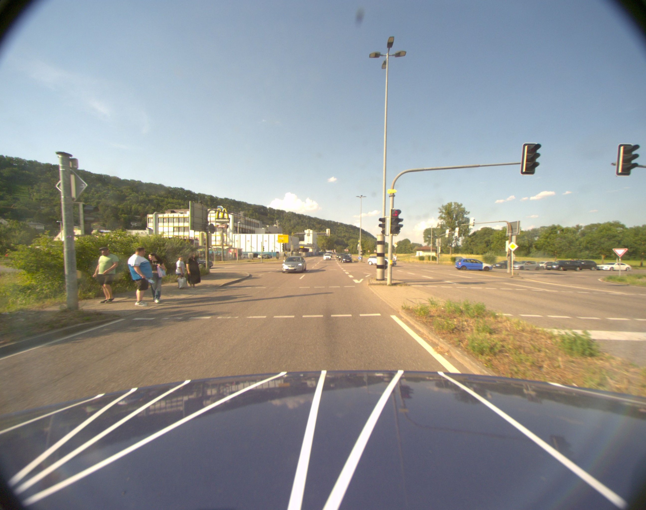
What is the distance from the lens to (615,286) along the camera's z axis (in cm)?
1493

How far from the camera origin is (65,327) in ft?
16.2

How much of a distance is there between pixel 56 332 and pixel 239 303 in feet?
13.6

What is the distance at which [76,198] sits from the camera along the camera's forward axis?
581 cm

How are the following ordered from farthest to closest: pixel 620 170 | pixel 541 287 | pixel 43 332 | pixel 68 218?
pixel 541 287 > pixel 620 170 > pixel 68 218 > pixel 43 332

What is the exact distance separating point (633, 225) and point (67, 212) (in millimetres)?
88913

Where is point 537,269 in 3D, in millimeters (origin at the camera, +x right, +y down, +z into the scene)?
(30982, 1715, 32965)

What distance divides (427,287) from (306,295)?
6182 mm

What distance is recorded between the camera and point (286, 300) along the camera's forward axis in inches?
329

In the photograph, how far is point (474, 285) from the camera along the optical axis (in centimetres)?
1286

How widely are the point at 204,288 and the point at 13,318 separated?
5.66 m

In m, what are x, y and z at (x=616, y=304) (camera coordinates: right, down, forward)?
(10.88, 1.74, 8.44)

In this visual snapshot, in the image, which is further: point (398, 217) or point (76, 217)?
point (398, 217)

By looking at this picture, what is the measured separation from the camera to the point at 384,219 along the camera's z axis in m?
12.2

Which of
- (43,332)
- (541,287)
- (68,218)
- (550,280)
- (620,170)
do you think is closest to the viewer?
(43,332)

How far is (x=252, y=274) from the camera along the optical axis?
19705 millimetres

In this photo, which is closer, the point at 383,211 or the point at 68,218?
the point at 68,218

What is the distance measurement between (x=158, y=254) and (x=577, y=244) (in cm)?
7000

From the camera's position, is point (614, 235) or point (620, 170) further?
point (614, 235)

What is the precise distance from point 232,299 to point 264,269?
1659cm

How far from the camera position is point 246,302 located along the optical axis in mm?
8235

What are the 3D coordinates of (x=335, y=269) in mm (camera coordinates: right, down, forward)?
(1139, 1276, 23780)

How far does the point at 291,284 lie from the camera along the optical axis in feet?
42.7
